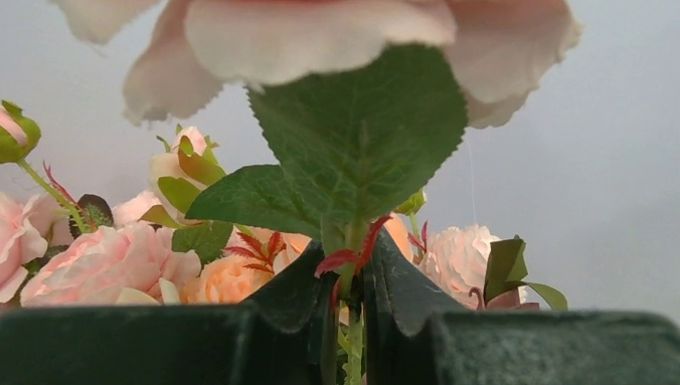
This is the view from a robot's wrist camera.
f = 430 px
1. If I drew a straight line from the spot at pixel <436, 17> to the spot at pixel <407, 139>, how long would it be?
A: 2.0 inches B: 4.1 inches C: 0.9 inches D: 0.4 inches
C
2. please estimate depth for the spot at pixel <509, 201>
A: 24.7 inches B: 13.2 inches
A
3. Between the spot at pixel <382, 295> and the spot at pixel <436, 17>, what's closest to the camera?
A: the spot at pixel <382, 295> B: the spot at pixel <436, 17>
B
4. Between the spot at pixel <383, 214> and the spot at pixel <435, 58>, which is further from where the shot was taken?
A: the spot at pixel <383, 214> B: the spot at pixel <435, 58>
A
